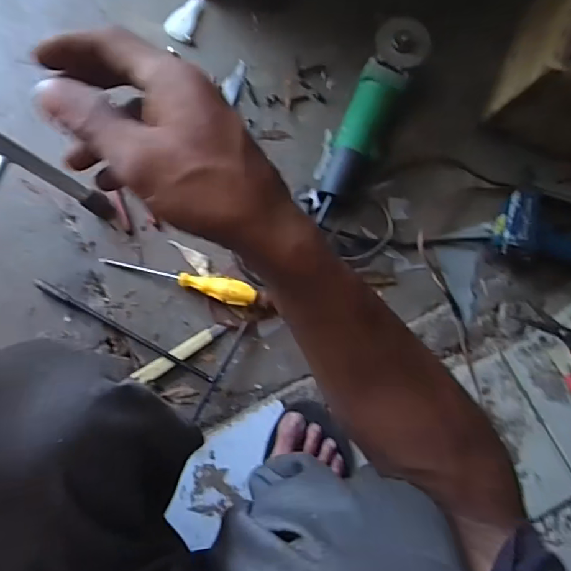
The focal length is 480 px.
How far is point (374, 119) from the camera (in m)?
0.637
